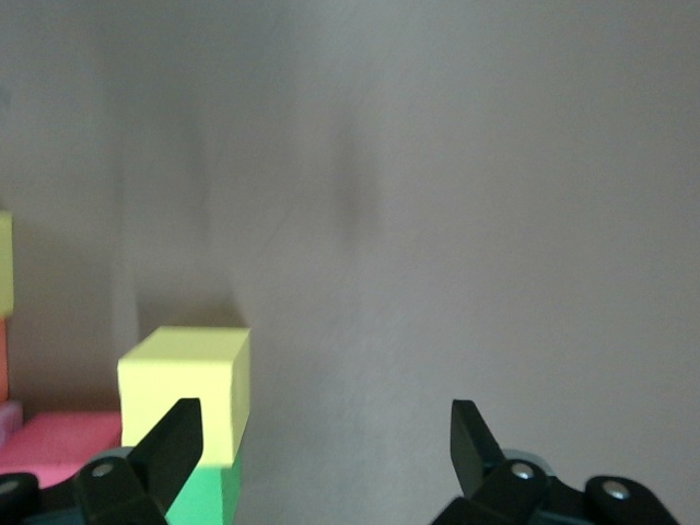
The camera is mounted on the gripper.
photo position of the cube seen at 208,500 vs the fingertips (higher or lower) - Lower.
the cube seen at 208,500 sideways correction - 6.8 cm left.
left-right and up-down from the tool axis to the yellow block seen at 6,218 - 20.3 cm left, 8.4 cm up.
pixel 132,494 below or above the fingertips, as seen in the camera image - Below.
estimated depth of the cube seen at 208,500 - 22.6 cm.
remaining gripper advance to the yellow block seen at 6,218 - 10.1 cm.
